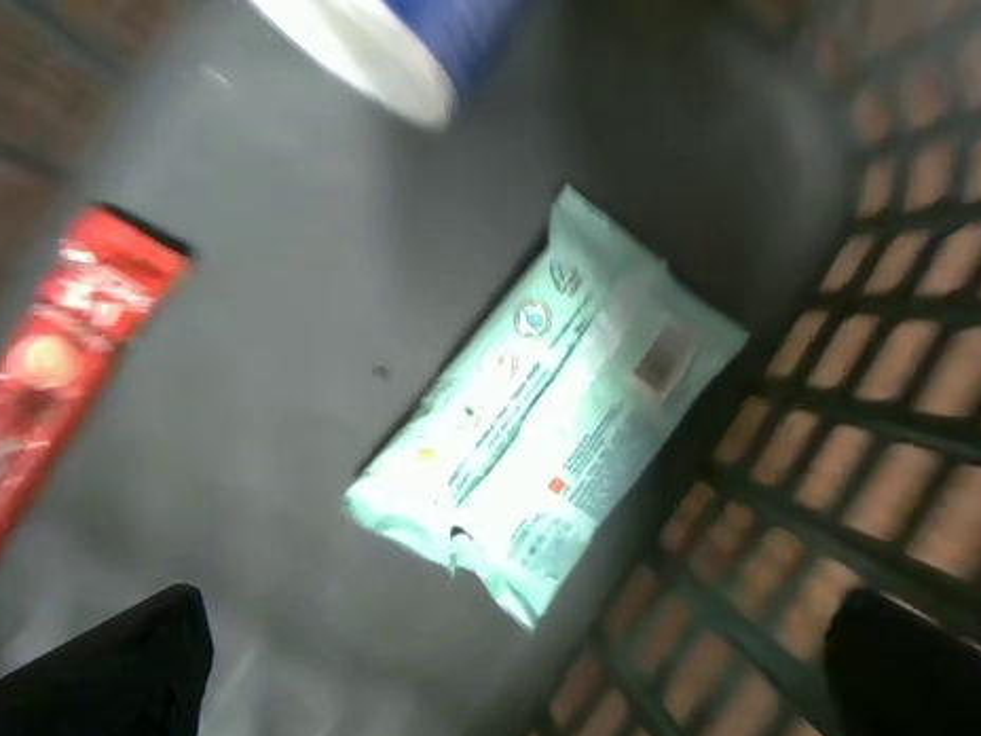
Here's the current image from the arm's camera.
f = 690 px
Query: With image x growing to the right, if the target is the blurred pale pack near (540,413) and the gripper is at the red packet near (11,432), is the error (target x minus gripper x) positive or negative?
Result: Positive
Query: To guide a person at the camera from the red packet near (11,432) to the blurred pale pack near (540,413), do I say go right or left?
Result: Right
